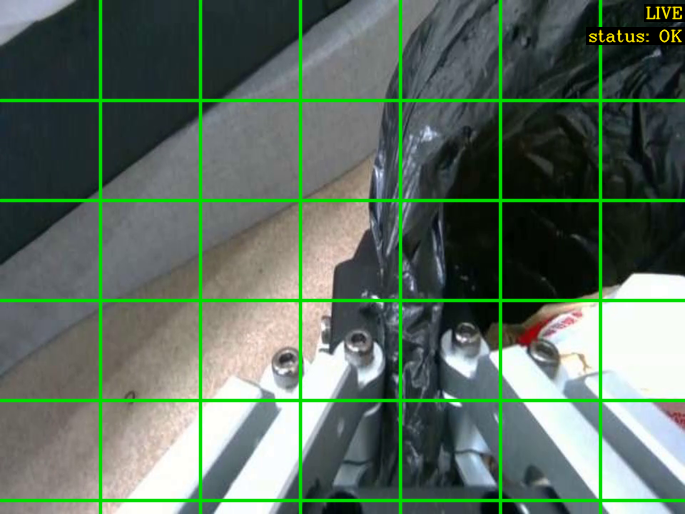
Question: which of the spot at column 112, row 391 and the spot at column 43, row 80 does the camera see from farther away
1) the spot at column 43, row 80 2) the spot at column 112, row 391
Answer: 2)

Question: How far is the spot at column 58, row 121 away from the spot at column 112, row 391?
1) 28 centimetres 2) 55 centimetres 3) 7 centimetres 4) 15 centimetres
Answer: 1)

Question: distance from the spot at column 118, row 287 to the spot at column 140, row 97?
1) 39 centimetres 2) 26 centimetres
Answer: 2)

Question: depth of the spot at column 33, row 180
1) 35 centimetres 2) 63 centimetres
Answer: 1)

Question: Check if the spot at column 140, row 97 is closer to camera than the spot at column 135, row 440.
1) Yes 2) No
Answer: 1)

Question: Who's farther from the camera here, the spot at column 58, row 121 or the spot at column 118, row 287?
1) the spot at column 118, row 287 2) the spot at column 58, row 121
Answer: 1)

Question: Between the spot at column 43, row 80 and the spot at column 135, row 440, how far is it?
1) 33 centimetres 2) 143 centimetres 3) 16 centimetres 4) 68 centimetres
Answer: 1)

